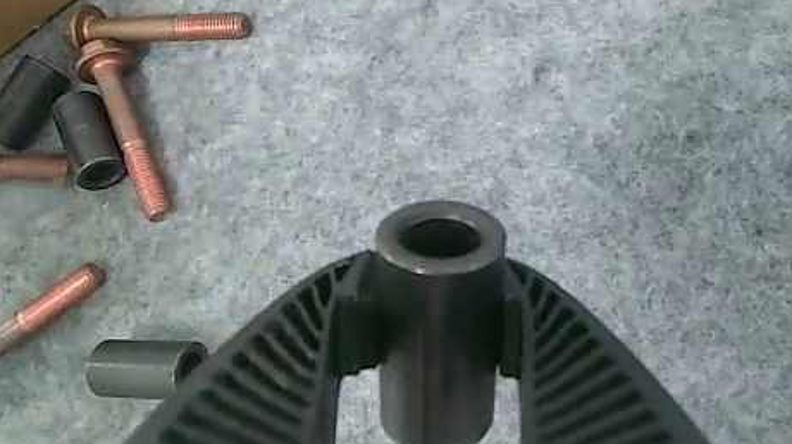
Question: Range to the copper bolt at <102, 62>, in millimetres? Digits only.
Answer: 291

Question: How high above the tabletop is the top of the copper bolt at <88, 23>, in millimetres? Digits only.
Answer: 16

